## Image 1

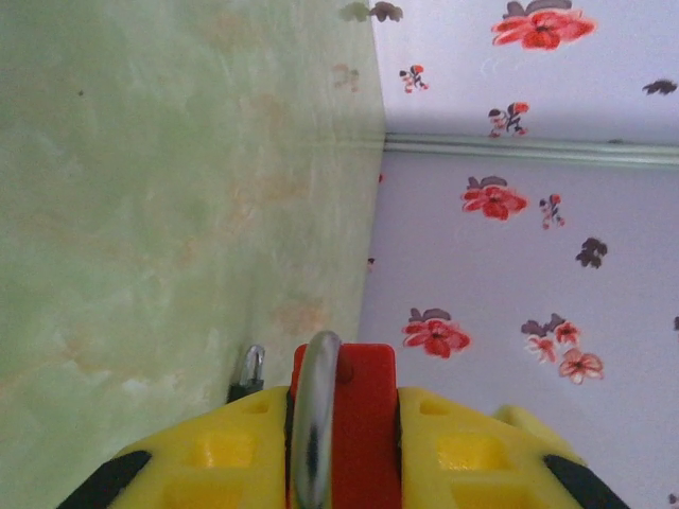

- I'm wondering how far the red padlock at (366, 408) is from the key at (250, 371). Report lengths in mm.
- around 193 mm
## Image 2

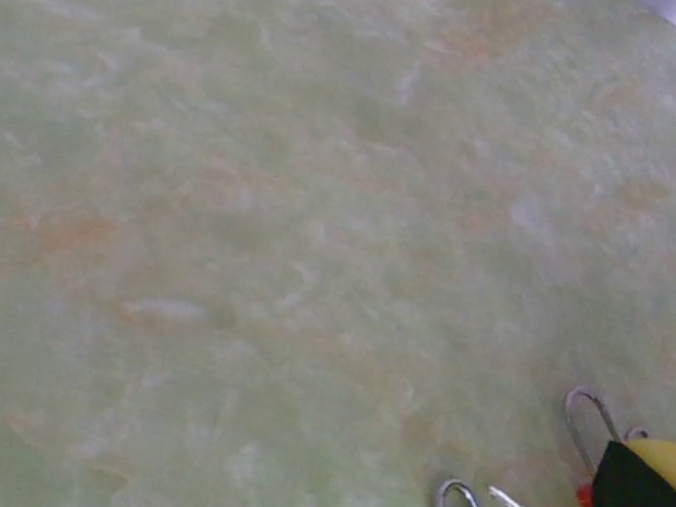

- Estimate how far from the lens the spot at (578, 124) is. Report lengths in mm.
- around 446 mm
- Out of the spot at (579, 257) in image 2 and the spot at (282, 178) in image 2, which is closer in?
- the spot at (282, 178) in image 2
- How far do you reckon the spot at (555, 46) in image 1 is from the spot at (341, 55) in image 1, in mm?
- around 322 mm
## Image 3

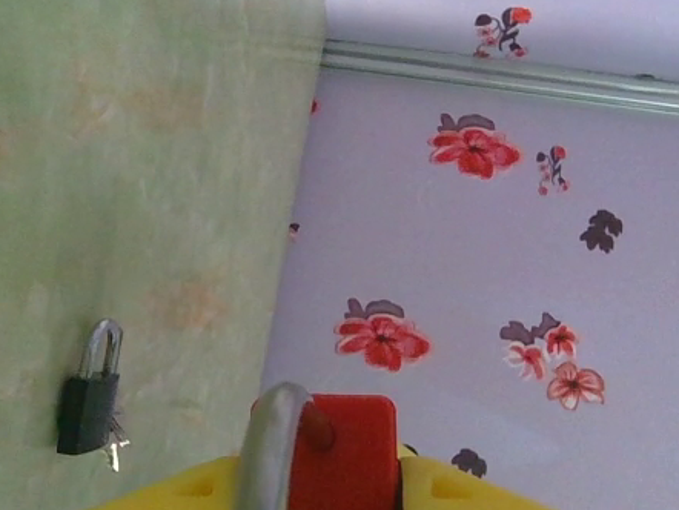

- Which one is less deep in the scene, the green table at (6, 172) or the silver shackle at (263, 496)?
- the silver shackle
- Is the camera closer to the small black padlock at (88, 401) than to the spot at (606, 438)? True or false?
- true
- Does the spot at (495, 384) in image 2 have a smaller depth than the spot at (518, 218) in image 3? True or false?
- true
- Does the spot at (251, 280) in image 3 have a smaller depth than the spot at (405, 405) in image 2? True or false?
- false
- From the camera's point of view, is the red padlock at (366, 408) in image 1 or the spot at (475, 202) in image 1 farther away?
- the spot at (475, 202) in image 1
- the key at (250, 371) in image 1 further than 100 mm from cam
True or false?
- true
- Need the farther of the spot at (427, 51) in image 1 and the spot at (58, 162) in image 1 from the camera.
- the spot at (427, 51) in image 1
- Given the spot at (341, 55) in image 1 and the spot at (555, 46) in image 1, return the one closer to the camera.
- the spot at (341, 55) in image 1
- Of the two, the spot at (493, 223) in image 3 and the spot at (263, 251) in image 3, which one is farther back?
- the spot at (493, 223) in image 3
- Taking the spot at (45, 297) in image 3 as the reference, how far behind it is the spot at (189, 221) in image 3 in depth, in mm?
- around 145 mm
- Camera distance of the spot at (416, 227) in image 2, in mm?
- around 326 mm
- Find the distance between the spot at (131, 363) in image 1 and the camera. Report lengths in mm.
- around 156 mm
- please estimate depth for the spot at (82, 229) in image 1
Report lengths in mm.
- around 127 mm
